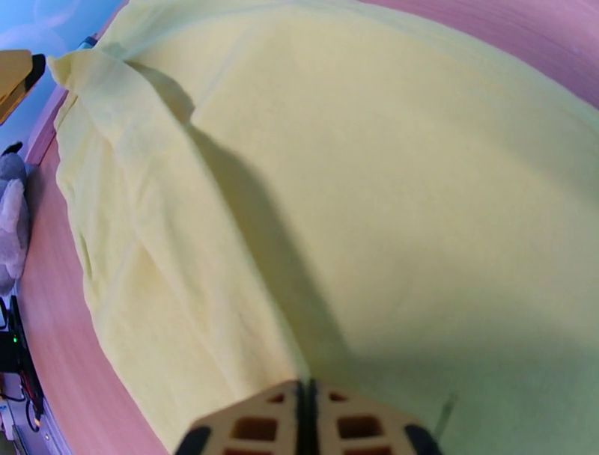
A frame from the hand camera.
At what distance from the camera does point x=508, y=147 appear? A rough figure will do.
9 cm
What's the depth to point x=525, y=248? A rough figure will do.
8 cm
Say how far point x=394, y=202 is from point x=342, y=168. A rough figure will do.
2 cm
how far is point x=150, y=324 from point x=525, y=248 in real life
A rough figure will do.
16 cm
